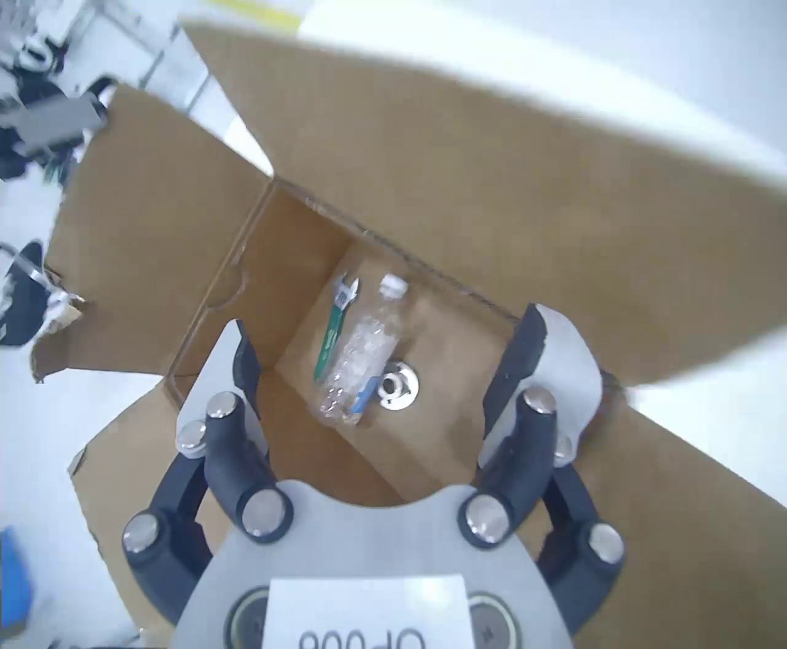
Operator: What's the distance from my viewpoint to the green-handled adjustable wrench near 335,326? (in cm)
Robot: 39.3 cm
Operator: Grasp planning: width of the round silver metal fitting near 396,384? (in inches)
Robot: 1.8 in
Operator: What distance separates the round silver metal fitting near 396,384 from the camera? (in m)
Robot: 0.342 m
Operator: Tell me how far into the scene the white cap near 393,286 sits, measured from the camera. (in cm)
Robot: 33.7 cm
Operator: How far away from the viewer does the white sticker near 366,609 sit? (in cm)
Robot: 4.5 cm
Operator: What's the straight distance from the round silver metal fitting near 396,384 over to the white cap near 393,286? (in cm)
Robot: 11.3 cm
